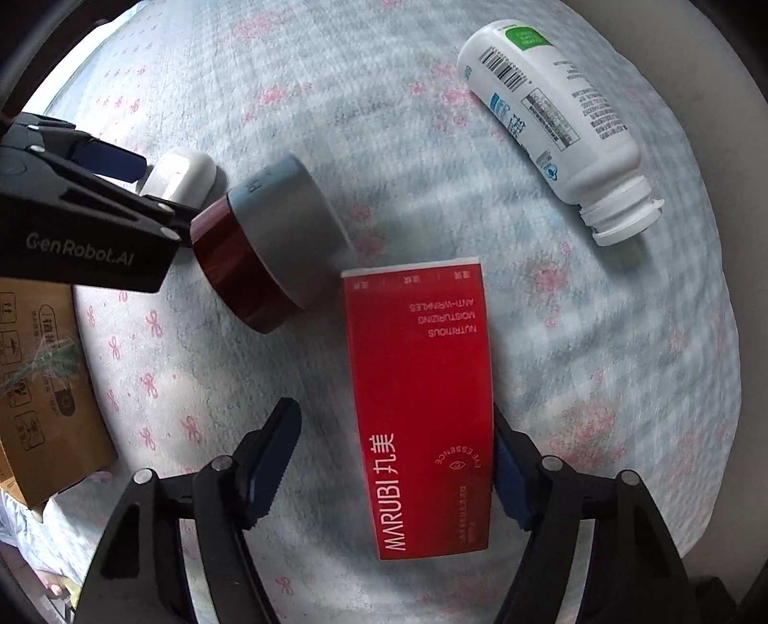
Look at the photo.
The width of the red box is 41 millimetres.
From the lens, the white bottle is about 75 millimetres away.
